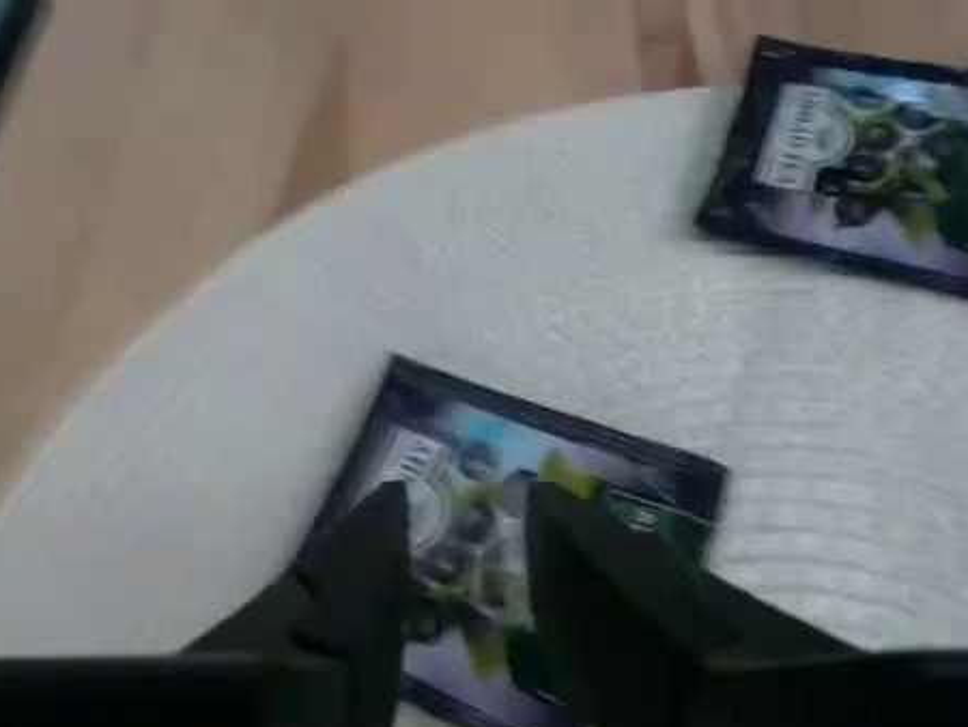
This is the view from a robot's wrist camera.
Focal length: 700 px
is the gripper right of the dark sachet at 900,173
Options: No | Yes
No
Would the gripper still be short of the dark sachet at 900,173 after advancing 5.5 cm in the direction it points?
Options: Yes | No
Yes
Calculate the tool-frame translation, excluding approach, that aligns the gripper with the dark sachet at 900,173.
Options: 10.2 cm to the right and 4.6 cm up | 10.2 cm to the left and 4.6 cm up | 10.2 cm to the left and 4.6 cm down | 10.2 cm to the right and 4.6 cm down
10.2 cm to the right and 4.6 cm up
